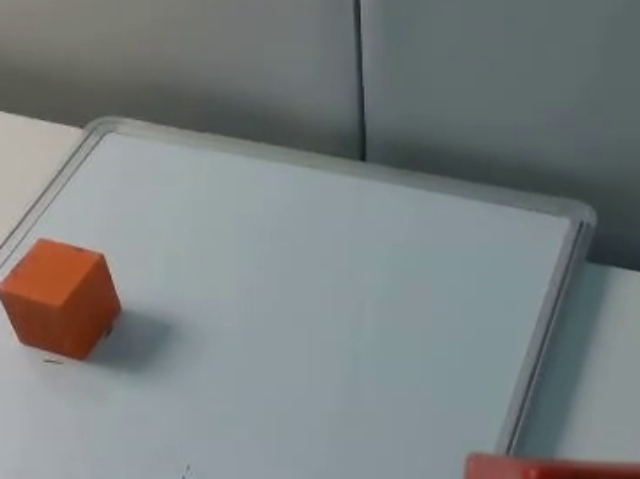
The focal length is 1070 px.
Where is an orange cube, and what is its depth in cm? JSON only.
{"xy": [57, 294], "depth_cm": 66.1}
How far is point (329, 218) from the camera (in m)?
0.768
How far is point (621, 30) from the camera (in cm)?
66.3
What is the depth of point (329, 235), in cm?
75.5
